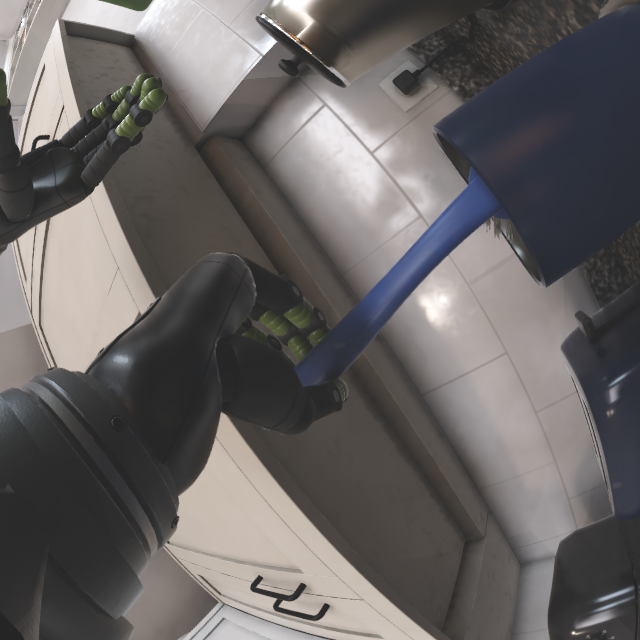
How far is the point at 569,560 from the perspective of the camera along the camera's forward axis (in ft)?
0.929

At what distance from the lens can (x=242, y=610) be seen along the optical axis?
641mm

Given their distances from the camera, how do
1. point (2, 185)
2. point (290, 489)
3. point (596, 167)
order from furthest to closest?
point (290, 489), point (2, 185), point (596, 167)

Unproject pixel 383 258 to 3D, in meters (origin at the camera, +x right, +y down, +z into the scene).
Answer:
(0.120, -0.116, 0.572)

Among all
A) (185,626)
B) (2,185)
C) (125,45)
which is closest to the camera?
(2,185)

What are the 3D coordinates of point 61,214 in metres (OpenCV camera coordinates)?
(-0.484, -0.198, 0.418)

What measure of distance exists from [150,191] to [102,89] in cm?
35.7

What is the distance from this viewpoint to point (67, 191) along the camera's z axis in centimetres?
16.0

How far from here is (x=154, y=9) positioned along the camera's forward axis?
49.4 cm

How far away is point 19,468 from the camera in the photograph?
0.100 feet

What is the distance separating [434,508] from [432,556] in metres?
0.105

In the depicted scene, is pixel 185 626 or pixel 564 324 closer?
pixel 564 324

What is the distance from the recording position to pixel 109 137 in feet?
0.527

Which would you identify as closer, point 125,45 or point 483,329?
point 483,329

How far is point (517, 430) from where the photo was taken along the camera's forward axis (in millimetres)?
529

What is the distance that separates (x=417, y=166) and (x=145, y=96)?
45.9 centimetres

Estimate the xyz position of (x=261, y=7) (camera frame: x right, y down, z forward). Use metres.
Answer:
(-0.117, -0.623, 0.389)

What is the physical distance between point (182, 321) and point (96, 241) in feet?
1.241

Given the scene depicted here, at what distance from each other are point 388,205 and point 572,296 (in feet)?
1.239

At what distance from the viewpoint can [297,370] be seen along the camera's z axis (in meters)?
0.196

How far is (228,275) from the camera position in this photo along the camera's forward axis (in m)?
0.118

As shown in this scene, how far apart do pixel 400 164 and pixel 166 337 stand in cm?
54.4

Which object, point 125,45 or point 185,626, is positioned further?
point 185,626
